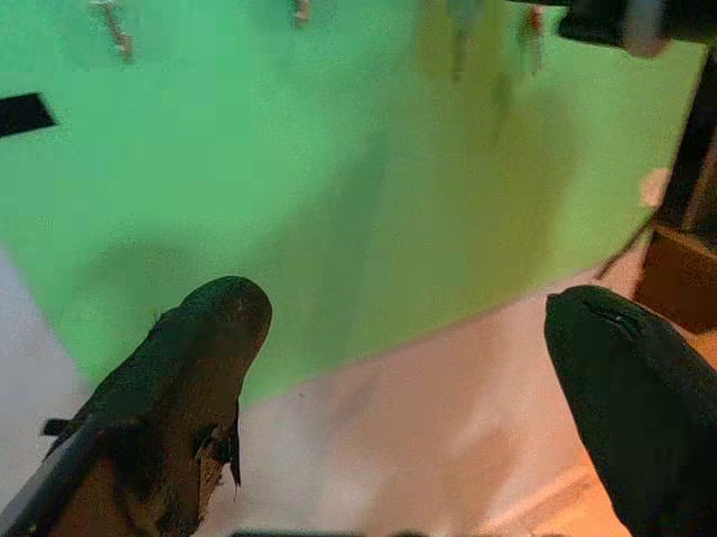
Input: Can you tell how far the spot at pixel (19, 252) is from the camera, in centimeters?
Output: ~25.7 cm.
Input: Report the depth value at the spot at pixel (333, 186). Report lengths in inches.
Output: ~12.8 in.
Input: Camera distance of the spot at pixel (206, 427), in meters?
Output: ~0.074 m.
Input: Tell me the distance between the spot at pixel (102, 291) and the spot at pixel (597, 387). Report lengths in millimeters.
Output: ~294 mm.
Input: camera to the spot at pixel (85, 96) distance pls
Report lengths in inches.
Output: ~9.2 in.
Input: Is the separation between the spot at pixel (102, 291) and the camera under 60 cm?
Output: Yes.
